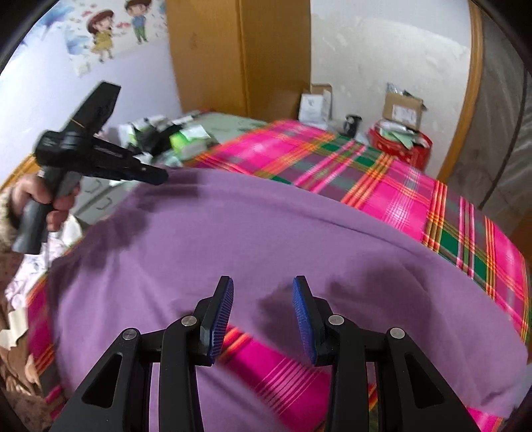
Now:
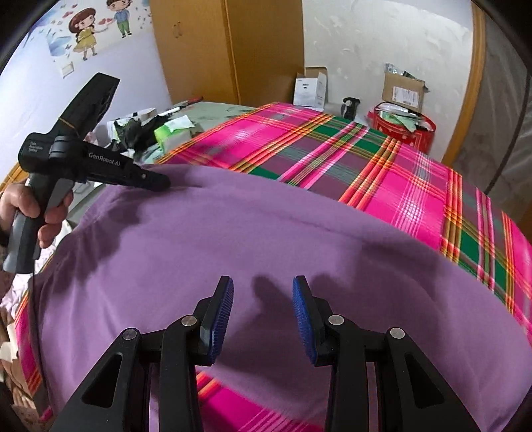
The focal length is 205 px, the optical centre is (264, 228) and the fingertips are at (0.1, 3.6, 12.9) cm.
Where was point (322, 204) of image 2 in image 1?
[323, 202]
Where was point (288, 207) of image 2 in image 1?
[291, 205]
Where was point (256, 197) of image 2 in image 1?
[261, 196]
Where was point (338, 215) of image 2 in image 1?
[339, 212]
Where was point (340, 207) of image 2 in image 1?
[340, 207]
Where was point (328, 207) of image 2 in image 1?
[328, 204]
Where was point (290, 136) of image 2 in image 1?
[298, 151]
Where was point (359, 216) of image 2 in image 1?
[355, 214]
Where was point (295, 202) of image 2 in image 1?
[298, 200]
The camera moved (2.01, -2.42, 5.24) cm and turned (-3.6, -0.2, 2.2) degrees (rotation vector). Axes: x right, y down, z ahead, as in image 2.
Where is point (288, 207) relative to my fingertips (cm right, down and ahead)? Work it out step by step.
Match in image 1: (291, 205)
Lens distortion: small
With the camera's turn undone = (291, 205) rotated by (3.6, 0.2, -2.2) degrees = (291, 191)
Shift in y = 191 - 207 = -16 px
Pixels from centre = 191 - 228 = -37 px
Depth = (focal length * move down - pixels from centre * move ahead) / shift = (205 * (-2.42) - (-37) * 5.24) / (-16) = (-496.1 - (-193.88)) / (-16) = -302.22 / (-16) = 18.9 cm
Right of the camera = (x - centre x) * depth / focal length = (288 - 264) * 18.9 / 205 = 2.2 cm
Down from the camera = (y - centre y) * depth / focal length = (207 - 228) * 18.9 / 205 = -1.9 cm
Offset = (right, down, depth) - fingertips = (2.2, -1.9, 18.9) - (0.1, 3.6, 12.9) = (2.1, -5.5, 6.0) cm
If I closed now, would that point be between the fingertips? no
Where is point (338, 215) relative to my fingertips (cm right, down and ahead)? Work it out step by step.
Match in image 1: (339, 212)
Lens distortion: small
With the camera's turn undone = (339, 212) rotated by (3.6, 0.2, -2.2) degrees = (339, 196)
Shift in y = 196 - 215 = -19 px
Pixels from centre = 196 - 228 = -32 px
Depth = (focal length * move down - pixels from centre * move ahead) / shift = (205 * (-2.42) - (-32) * 5.24) / (-19) = (-496.1 - (-167.68)) / (-19) = -328.42 / (-19) = 17.3 cm
Right of the camera ≈ 6.5 cm
Down from the camera ≈ -1.2 cm
Offset = (right, down, depth) - fingertips = (6.5, -1.2, 17.3) - (0.1, 3.6, 12.9) = (6.4, -4.8, 4.4) cm
If I closed now, would that point be between the fingertips? no
